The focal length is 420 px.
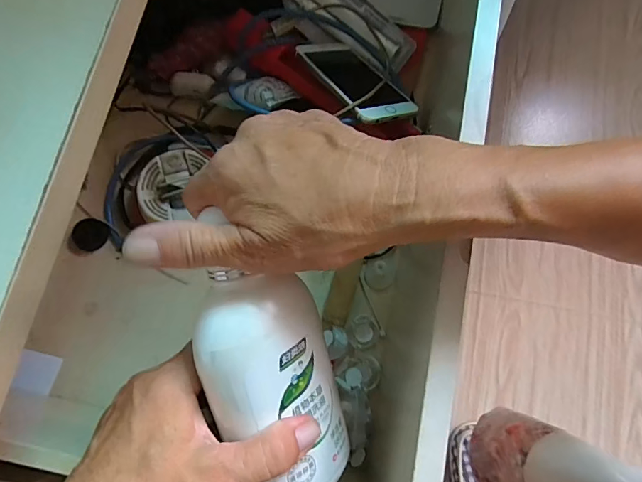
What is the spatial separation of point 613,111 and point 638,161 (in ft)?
1.77

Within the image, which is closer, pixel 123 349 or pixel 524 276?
pixel 123 349

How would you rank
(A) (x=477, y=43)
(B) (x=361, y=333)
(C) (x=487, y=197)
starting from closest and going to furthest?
(C) (x=487, y=197) → (A) (x=477, y=43) → (B) (x=361, y=333)

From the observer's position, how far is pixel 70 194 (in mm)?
242

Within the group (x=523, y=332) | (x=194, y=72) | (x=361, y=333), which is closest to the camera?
(x=361, y=333)

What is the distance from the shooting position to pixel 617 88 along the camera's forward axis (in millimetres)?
618

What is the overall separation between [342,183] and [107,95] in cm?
17.3

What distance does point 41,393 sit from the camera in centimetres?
38.8

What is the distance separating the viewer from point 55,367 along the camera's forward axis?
396 mm

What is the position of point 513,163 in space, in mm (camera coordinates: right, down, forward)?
(82, -33, 179)

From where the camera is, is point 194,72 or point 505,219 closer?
point 505,219

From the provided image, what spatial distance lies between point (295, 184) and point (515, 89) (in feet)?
1.86

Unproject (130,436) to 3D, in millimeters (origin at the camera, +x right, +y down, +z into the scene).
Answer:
(-91, 93, 199)

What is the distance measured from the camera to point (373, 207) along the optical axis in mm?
178

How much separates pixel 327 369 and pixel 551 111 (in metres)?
0.55

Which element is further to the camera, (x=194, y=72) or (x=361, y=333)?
(x=194, y=72)

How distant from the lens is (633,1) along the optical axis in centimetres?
66.6

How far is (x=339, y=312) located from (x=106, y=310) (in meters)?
0.24

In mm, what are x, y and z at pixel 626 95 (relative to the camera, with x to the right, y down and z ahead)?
(450, -214, 615)

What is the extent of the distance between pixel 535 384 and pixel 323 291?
0.30 m

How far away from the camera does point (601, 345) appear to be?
516 mm

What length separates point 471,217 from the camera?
0.17 m

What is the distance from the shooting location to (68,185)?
239mm
